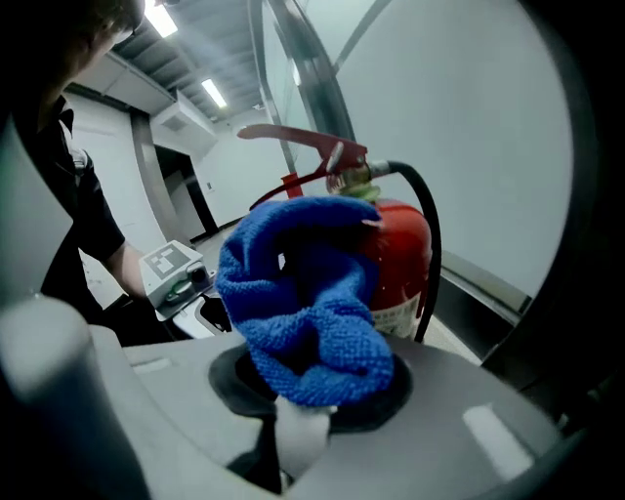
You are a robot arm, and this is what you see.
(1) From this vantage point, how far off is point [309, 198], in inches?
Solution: About 3.3 in.
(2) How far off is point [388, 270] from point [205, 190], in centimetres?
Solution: About 557.6 cm.
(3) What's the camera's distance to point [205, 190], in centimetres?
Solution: About 394.9 cm.
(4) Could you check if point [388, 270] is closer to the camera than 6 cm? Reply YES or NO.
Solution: NO.
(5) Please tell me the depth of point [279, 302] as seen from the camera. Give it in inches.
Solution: About 3.2 in.
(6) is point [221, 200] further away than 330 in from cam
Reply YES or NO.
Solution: NO.
